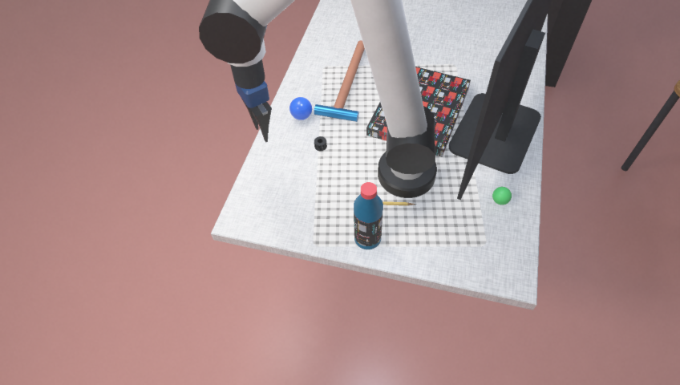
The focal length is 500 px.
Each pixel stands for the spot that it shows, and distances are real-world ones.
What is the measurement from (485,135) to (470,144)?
0.754 feet

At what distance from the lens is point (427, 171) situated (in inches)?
43.33

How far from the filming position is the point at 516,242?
3.379ft

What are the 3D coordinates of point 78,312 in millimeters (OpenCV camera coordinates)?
(-935, 430, 1783)

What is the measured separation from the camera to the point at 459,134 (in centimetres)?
119.2

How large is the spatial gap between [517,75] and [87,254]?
1683mm

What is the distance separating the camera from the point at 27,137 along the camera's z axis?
7.497 ft

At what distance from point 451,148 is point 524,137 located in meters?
0.18

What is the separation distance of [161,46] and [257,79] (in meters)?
1.98

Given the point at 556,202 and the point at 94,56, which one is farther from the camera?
the point at 94,56

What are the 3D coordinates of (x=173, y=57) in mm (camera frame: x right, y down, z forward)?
(-861, -699, 2575)

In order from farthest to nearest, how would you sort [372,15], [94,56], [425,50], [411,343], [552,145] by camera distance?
[94,56] → [552,145] → [411,343] → [425,50] → [372,15]

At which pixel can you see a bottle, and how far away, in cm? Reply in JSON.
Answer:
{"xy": [368, 217], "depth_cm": 93.1}

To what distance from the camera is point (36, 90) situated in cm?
246.8

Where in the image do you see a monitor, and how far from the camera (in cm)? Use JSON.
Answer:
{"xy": [527, 119], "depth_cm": 121.1}

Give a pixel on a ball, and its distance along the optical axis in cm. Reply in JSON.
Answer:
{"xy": [502, 196], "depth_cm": 105.5}

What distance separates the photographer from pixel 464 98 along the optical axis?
4.137ft

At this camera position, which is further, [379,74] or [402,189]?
[402,189]

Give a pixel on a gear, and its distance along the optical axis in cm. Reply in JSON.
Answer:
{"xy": [320, 143], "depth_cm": 117.6}

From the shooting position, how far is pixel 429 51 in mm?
1384

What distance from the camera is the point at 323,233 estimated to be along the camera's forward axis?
1.06 metres
